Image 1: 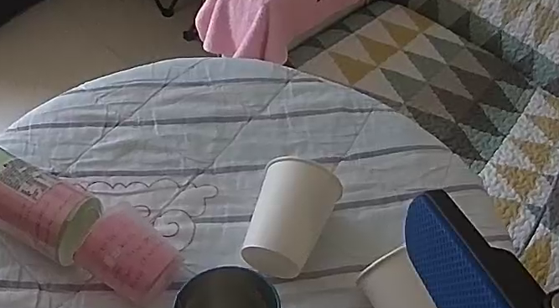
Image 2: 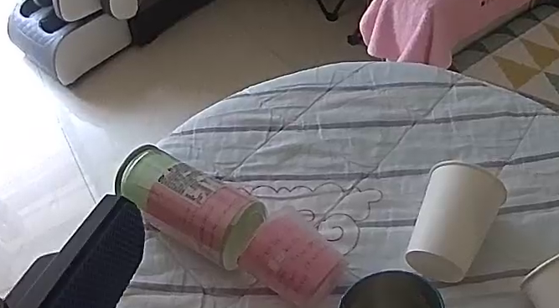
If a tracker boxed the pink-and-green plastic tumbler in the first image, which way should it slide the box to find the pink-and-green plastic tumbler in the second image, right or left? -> Right.
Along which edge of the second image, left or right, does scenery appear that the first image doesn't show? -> Left.
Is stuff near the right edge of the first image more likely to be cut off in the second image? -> Yes.
